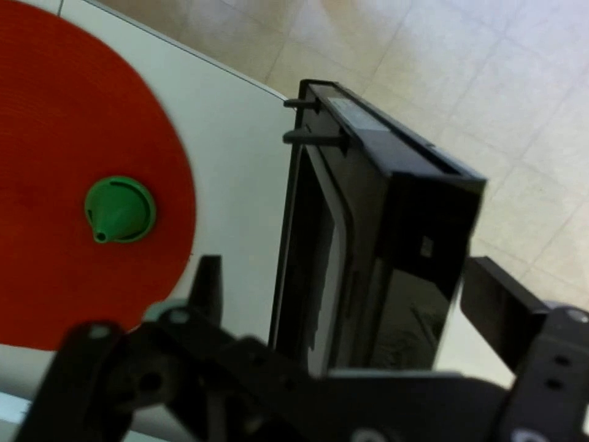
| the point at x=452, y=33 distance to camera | 109.4 centimetres |
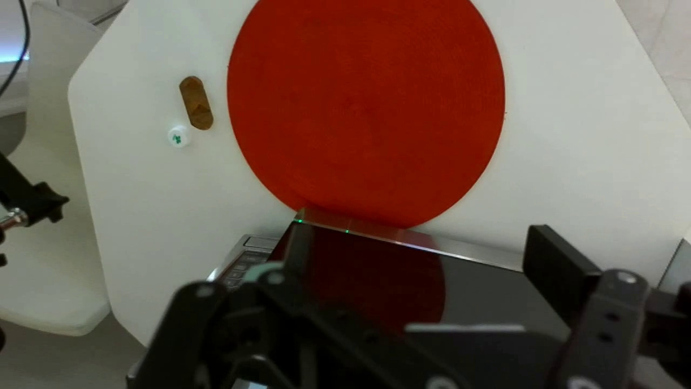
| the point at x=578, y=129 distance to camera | 49.2 centimetres |
